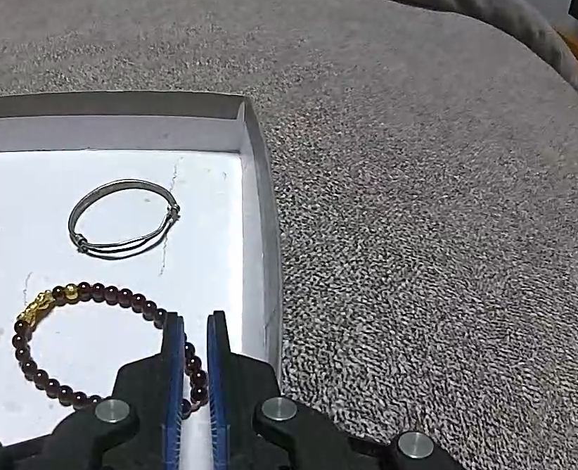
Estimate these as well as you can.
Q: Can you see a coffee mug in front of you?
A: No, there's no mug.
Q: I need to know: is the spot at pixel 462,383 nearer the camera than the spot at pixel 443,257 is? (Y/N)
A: Y
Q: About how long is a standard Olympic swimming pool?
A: An Olympic swimming pool is 50 metres long.
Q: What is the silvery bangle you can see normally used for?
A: It is normally worn around the wrist as jewellery.
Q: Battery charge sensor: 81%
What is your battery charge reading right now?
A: 81%
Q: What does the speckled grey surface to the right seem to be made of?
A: It seems to be made of woven or carpet-like fabric.
